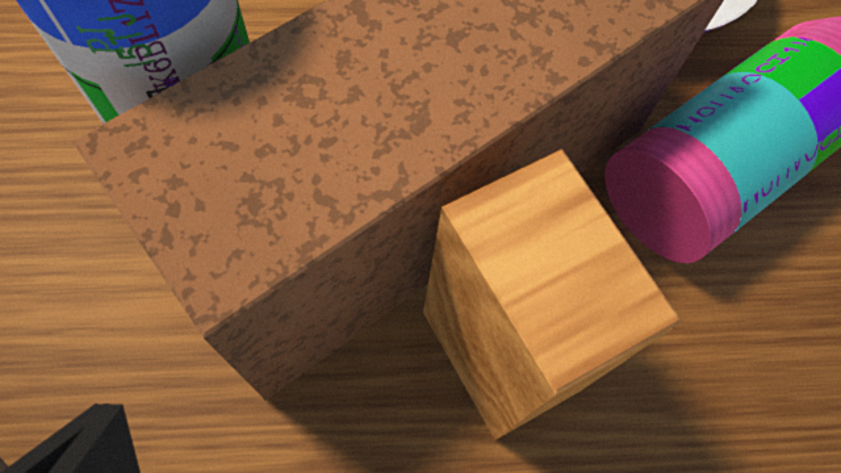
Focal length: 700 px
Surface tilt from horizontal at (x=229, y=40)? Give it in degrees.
90°
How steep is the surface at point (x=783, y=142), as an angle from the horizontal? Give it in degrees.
29°
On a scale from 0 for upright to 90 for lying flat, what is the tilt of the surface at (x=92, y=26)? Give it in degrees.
0°
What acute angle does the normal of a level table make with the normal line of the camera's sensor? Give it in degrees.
23°
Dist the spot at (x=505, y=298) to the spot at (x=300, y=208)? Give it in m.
0.052 meters
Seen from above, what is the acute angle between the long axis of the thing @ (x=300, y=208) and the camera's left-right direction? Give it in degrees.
38°
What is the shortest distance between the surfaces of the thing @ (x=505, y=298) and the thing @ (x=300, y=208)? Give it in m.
0.007 meters
